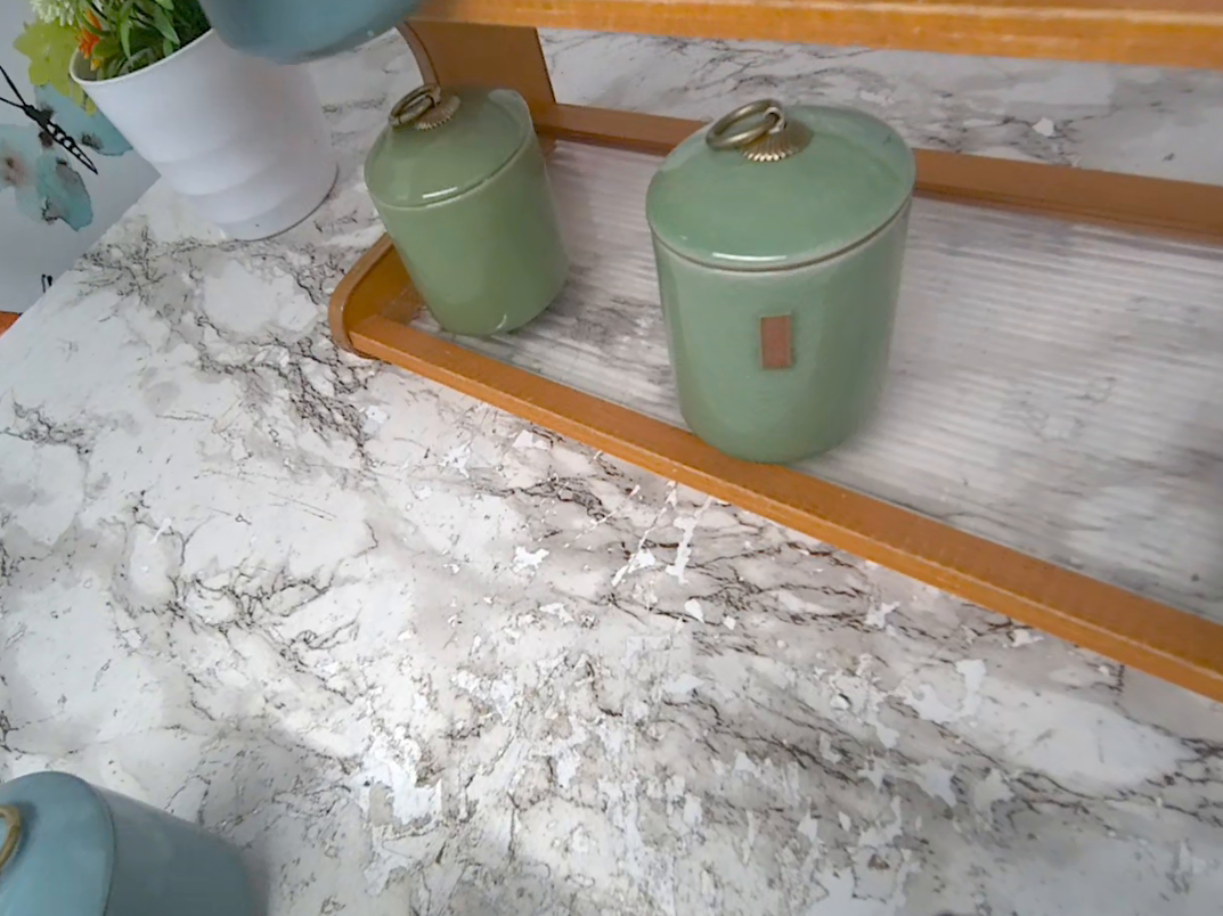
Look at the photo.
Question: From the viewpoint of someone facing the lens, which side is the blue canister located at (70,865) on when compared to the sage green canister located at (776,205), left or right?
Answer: Right

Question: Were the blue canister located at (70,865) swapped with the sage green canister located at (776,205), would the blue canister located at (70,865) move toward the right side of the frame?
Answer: Yes

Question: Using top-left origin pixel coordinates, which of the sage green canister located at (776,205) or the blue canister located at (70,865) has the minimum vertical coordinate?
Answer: The sage green canister

